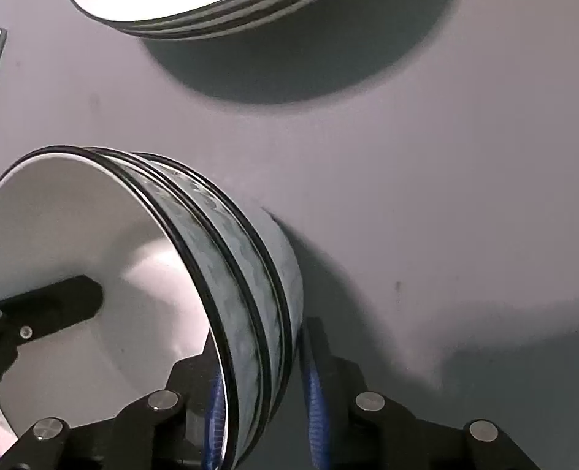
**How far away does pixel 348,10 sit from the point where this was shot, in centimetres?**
I'd estimate 14.5 cm.

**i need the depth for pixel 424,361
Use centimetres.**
Maybe 14.9 cm.

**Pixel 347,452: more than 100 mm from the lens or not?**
no

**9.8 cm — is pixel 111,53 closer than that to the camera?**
no

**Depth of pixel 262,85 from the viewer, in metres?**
I'd estimate 0.161 m.

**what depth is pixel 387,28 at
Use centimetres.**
Somewhere near 14.1 cm.

